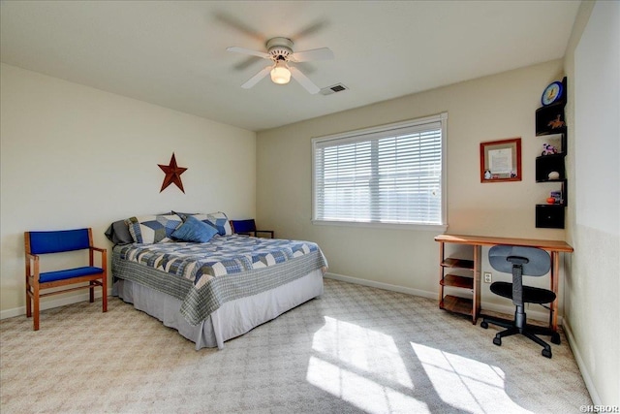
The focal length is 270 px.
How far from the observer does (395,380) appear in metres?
1.81

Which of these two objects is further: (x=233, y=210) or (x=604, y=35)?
(x=233, y=210)

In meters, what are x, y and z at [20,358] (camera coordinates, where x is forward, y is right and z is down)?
(2.05, -2.17, 1.13)

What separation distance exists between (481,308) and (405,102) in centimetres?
260

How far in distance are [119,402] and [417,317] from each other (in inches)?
98.9

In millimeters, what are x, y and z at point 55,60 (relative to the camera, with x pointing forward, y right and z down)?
(2688, -2501, -1439)

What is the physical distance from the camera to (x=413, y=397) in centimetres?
166

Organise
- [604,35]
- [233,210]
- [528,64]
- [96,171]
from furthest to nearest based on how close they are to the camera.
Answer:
[233,210]
[96,171]
[528,64]
[604,35]

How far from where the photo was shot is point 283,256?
9.46 feet

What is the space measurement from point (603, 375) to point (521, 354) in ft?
2.23

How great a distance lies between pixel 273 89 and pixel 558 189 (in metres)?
3.18

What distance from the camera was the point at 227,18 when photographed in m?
2.06

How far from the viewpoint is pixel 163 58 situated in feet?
8.61

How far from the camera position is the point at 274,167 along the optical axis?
198 inches

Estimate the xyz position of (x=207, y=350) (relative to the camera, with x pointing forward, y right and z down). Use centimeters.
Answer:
(218, -82, 114)

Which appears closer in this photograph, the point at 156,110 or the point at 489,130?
the point at 489,130

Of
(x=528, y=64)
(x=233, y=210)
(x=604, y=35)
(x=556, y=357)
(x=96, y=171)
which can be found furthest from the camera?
(x=233, y=210)

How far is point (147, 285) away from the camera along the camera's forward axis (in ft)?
9.00

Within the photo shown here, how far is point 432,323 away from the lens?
2.65 meters

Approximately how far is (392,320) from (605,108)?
2230mm

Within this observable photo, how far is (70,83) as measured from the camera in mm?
3168

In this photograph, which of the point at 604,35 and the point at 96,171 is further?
the point at 96,171

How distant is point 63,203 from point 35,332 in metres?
1.38
